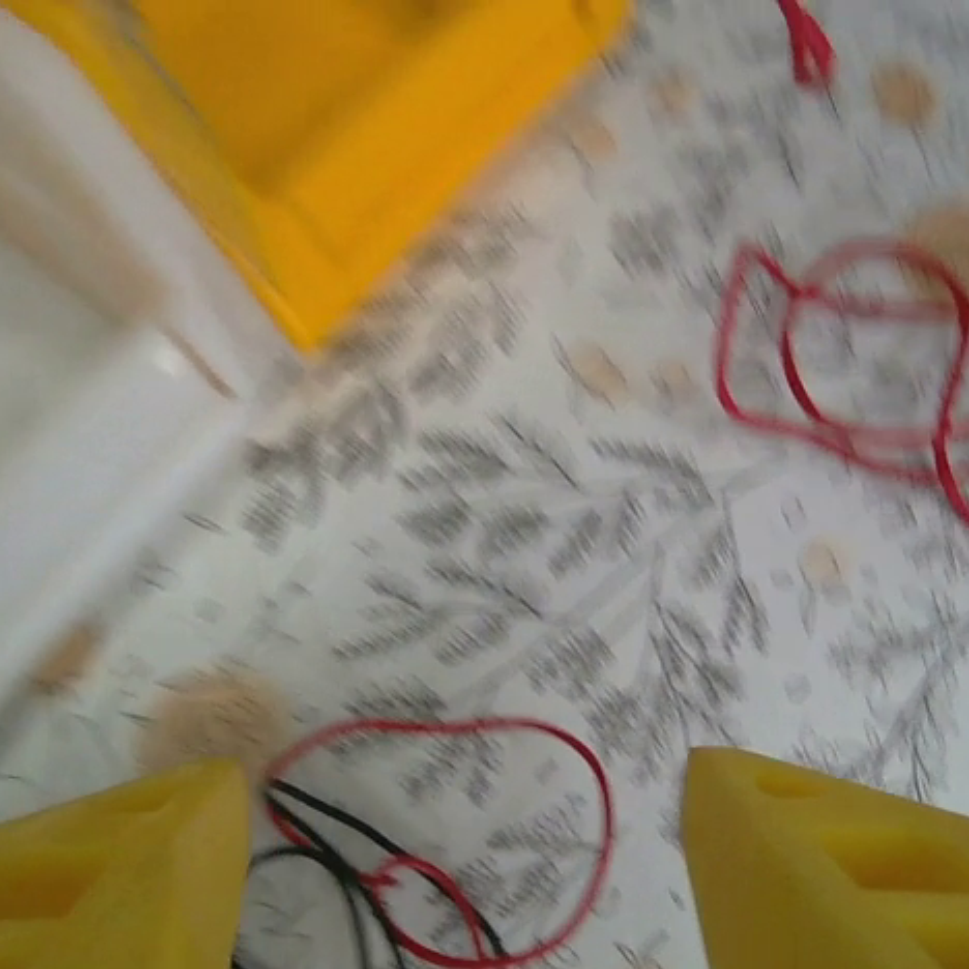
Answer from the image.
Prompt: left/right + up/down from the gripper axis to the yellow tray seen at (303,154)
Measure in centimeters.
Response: 2.9 cm left and 6.4 cm up

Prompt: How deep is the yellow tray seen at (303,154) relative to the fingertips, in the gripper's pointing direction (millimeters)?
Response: approx. 94 mm

